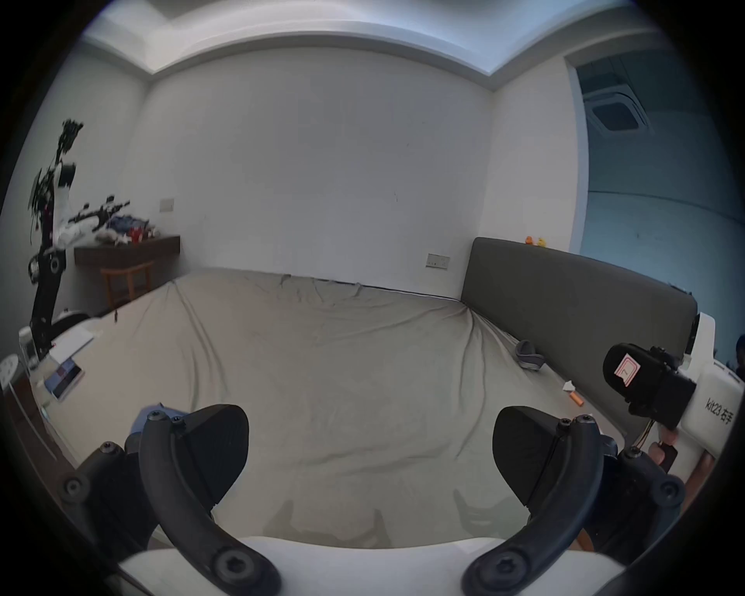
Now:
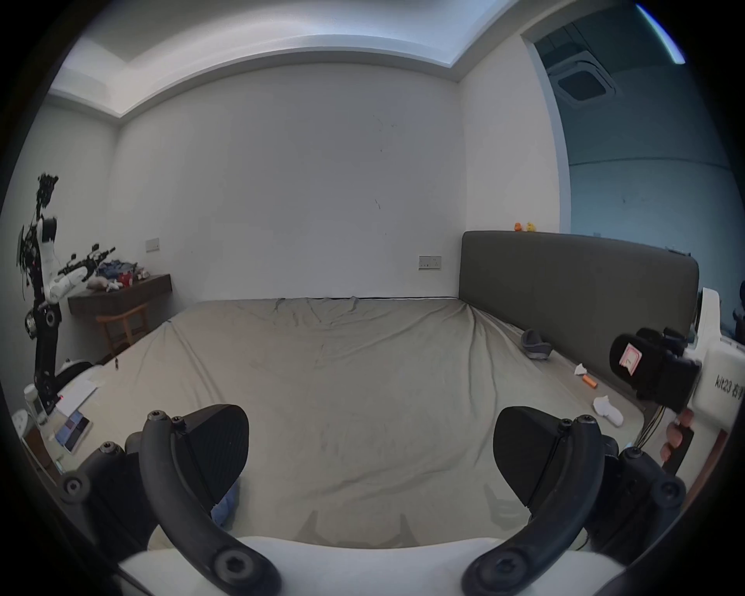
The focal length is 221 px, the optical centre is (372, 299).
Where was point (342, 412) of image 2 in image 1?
[336, 389]
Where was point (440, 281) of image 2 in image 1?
[445, 281]
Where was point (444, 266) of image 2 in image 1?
[450, 267]
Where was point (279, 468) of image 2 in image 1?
[268, 434]
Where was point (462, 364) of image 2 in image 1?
[455, 362]
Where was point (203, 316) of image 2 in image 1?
[208, 282]
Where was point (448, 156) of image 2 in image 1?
[471, 161]
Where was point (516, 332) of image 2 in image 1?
[511, 341]
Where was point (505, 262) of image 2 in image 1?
[510, 272]
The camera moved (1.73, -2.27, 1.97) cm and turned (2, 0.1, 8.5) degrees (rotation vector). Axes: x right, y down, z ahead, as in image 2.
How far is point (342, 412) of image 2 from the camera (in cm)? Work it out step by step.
Match in image 1: (336, 389)
Lens distortion: too large to triangulate
Depth by eye ≈ 51.2 cm
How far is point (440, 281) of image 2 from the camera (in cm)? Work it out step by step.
Match in image 1: (445, 281)
Lens distortion: small
With the camera's turn undone = (445, 281) rotated by (-2, -0.1, -8.5) degrees = (441, 278)
Parallax in y = 278 - 281 = -3 px, too small to triangulate
Depth by eye ≈ 161.0 cm
